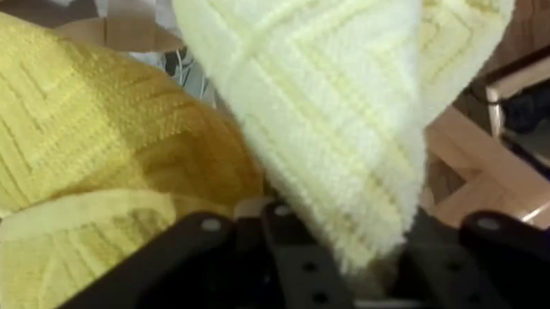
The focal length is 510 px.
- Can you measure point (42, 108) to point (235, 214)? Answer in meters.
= 0.074
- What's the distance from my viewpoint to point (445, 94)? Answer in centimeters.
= 15.5
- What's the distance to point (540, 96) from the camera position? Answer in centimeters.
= 129.9
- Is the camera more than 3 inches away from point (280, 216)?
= Yes
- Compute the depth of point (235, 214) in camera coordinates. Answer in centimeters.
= 13.7
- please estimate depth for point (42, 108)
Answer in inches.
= 6.2
